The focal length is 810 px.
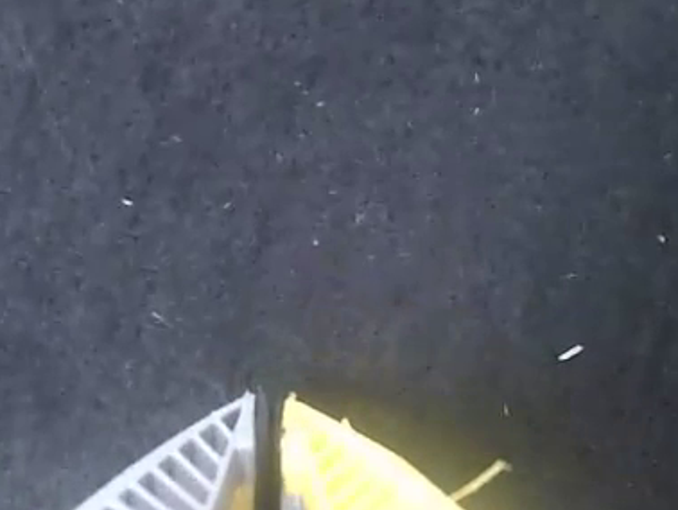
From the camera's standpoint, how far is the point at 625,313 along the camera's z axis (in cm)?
14.1

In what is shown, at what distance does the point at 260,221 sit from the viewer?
0.14 meters

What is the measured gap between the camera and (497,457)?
0.14 meters

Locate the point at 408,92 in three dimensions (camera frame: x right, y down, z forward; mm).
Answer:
(12, -28, 143)

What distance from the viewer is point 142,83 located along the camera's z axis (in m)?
0.14

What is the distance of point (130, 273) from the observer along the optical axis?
136mm

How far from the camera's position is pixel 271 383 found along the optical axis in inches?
5.36

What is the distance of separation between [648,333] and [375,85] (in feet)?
0.21

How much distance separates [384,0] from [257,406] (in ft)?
0.24

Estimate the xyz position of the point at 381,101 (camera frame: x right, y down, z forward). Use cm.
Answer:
(0.7, -2.6, 14.3)

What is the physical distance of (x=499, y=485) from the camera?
0.441 ft

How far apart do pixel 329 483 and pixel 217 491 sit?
1.4cm

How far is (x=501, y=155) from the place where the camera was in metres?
0.14

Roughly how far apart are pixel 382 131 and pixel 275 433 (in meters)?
0.06

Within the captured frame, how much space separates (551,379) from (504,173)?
3.7 centimetres

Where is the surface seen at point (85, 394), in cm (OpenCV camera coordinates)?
(-4.2, 2.3, 13.4)

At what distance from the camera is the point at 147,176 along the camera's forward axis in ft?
0.45
